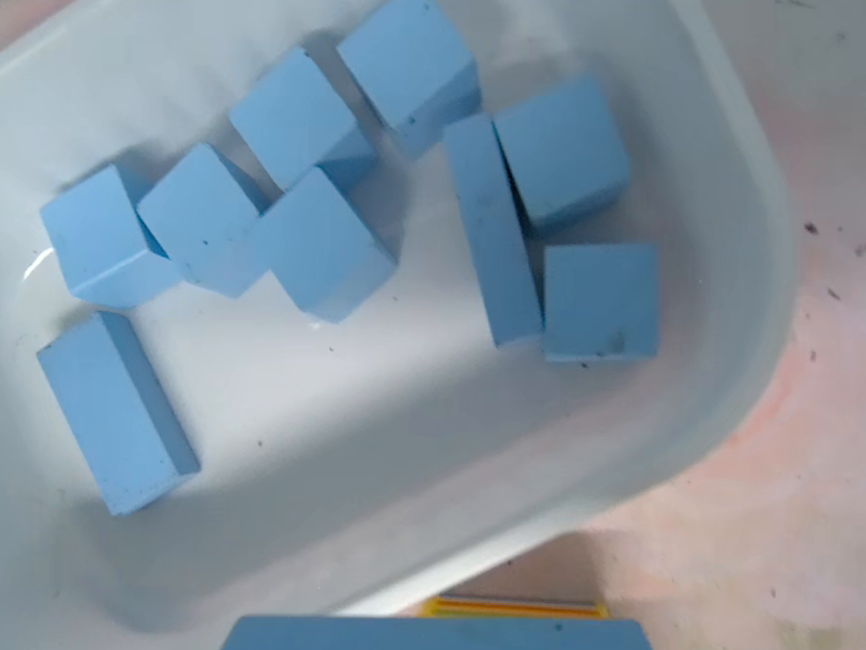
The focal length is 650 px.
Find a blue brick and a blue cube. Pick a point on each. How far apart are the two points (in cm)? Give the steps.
Blue brick: at (564, 150), depth ≈ 18.1 cm
Blue cube: at (404, 55), depth ≈ 18.9 cm
Gap across the image ≈ 5.4 cm
Depth gap = 18.9 - 18.1 = 0.8 cm
Distance = √(gap across the image² + depth gap²) = √(5.4² + 0.8²) = 5.5 cm
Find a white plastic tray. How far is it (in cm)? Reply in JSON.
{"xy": [398, 449], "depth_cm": 21.5}
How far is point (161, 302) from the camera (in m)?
0.23
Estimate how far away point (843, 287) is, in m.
0.20
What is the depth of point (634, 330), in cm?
17.7
